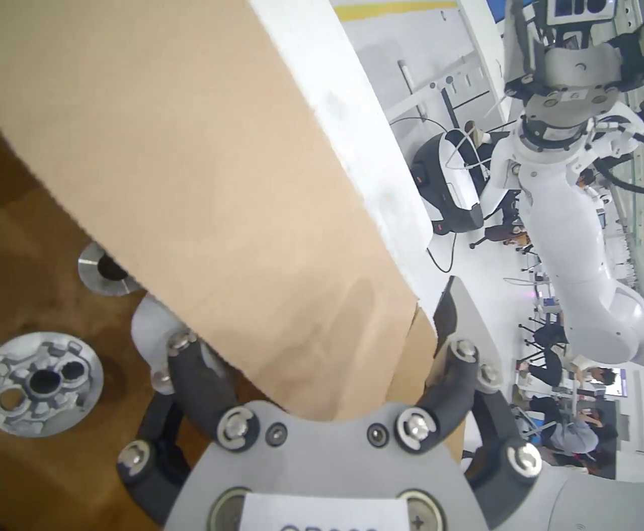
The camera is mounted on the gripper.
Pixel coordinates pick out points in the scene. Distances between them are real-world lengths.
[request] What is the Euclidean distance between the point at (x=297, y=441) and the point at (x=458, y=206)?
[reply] about 178.3 cm
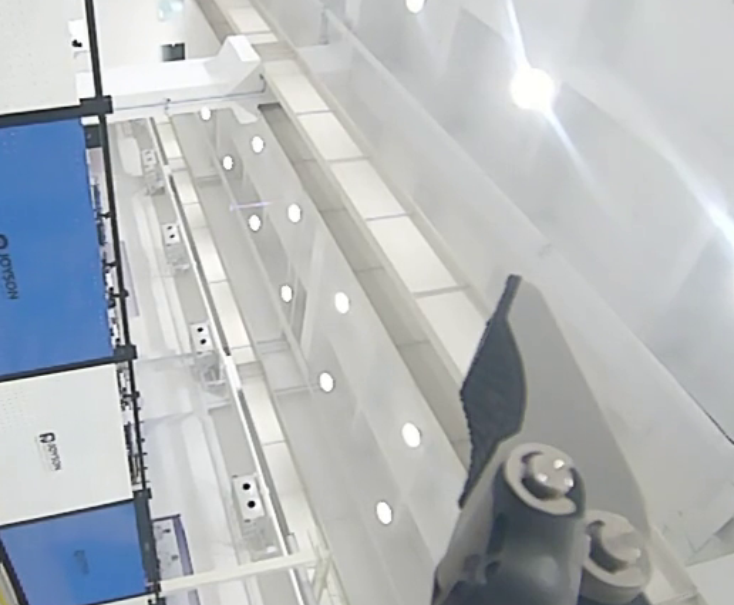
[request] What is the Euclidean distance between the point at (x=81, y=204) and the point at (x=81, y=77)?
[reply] about 57.0 cm
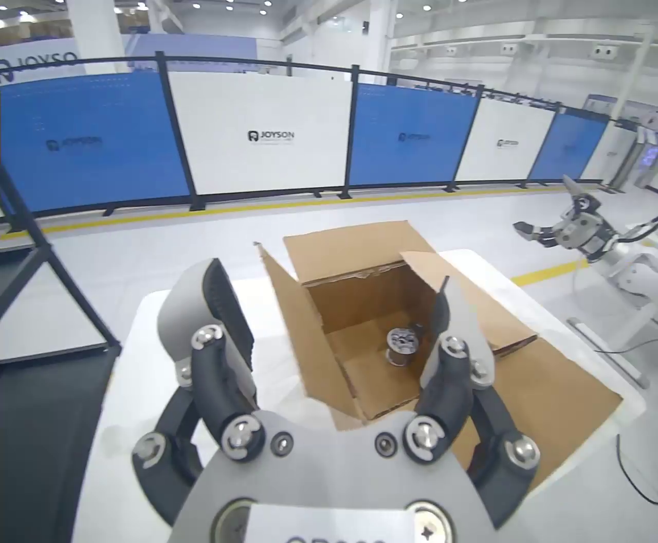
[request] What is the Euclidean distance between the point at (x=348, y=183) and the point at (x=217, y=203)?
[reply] about 141.4 cm
